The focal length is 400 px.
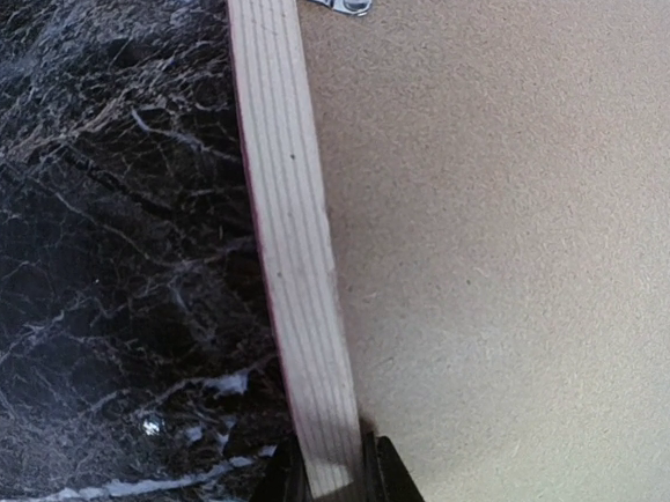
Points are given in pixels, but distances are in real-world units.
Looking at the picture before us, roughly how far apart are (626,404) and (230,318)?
0.159 metres

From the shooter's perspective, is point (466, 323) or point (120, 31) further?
point (466, 323)

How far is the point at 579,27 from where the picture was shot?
0.107 m

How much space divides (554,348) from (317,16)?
12.1 cm

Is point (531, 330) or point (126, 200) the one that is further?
point (531, 330)

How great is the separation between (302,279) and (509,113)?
75 millimetres

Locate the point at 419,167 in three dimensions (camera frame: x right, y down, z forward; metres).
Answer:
(0.021, -0.021, 0.097)

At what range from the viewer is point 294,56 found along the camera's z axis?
0.082 m

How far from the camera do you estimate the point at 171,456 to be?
9.5 cm

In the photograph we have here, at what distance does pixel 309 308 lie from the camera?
0.286 feet

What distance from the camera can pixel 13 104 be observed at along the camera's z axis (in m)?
0.075

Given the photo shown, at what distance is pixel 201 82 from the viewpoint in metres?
0.087

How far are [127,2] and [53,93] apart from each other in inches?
1.19

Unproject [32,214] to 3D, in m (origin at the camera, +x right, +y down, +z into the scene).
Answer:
(-0.076, -0.009, 0.080)

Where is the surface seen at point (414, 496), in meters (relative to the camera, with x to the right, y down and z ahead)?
(0.015, 0.047, 0.065)

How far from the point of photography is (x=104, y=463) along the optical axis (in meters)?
0.090

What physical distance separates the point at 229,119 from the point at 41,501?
0.434ft

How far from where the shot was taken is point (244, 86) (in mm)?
81

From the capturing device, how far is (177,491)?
9.6cm

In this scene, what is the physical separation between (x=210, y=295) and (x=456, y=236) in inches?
2.54

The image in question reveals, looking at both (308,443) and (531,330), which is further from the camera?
(531,330)
